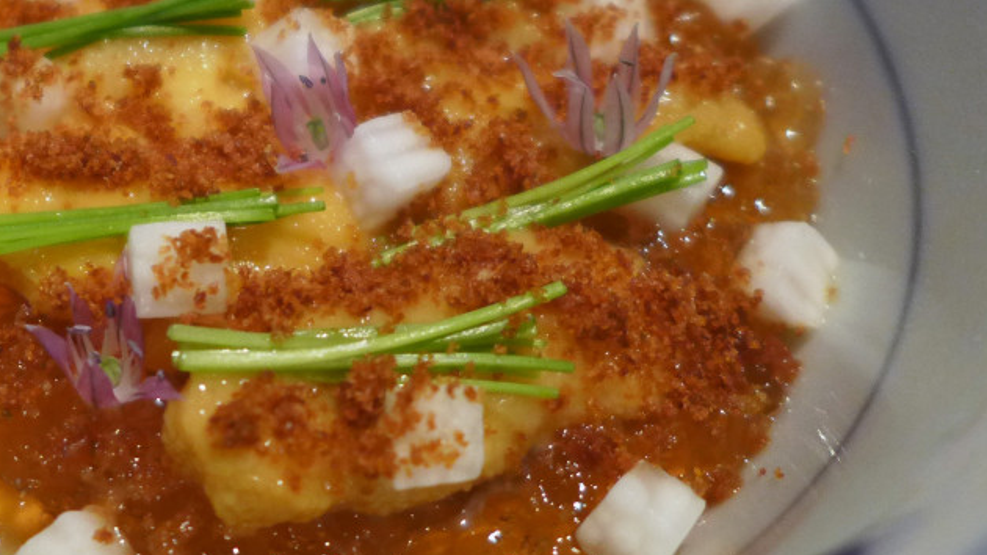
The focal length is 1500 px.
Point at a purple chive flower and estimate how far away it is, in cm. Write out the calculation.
Pixel: (616, 97)
Endpoints: (531, 94), (660, 97)
Apparent size = sqrt((660 - 531)^2 + (97 - 94)^2) = 129 px
Physical size ≈ 1.1 cm
Depth = focal length * physical size / apparent size = 1500 * 1.1 / 129 = 12.8 cm
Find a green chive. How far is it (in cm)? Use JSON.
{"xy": [102, 221], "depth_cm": 11.6}
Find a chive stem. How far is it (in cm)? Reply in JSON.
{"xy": [115, 22], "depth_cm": 12.8}
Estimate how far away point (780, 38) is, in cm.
13.8
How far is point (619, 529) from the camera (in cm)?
10.9
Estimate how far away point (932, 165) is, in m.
0.121
